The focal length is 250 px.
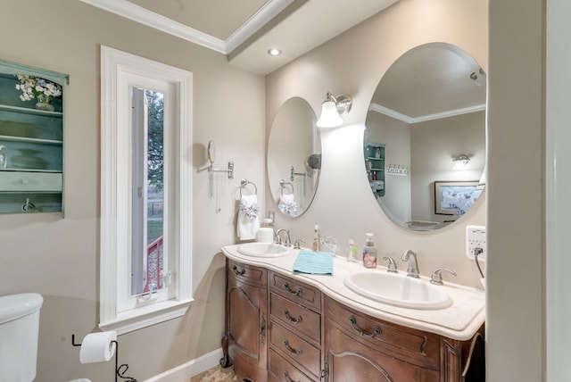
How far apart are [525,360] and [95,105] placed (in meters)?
2.20

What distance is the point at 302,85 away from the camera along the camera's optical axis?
208cm

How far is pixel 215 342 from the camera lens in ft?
6.75

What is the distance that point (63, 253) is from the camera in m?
1.46

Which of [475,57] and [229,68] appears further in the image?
[229,68]

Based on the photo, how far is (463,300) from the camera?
1.07 metres

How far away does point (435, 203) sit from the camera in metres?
1.34

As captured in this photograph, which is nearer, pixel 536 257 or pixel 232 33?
pixel 536 257

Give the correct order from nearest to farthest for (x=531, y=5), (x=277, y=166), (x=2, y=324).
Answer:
(x=531, y=5) → (x=2, y=324) → (x=277, y=166)

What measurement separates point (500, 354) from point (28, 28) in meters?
2.46

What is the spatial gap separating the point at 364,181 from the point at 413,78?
66 cm

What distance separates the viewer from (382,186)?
5.07ft

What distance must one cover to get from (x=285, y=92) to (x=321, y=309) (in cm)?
181

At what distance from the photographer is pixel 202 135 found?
6.73ft

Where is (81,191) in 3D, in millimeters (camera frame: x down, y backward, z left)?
(3, -1522, 1264)

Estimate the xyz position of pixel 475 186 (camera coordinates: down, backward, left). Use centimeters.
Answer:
(-2, -119, -93)

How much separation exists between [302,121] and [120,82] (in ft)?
4.48

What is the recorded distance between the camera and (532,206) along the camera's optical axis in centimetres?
52

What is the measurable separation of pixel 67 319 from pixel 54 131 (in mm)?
1120

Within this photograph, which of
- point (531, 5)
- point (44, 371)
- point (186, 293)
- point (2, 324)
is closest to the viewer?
point (531, 5)

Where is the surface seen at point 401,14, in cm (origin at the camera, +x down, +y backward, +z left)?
(-104, -144, -68)

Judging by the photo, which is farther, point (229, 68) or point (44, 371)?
point (229, 68)

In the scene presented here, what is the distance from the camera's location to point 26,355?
1.21 m
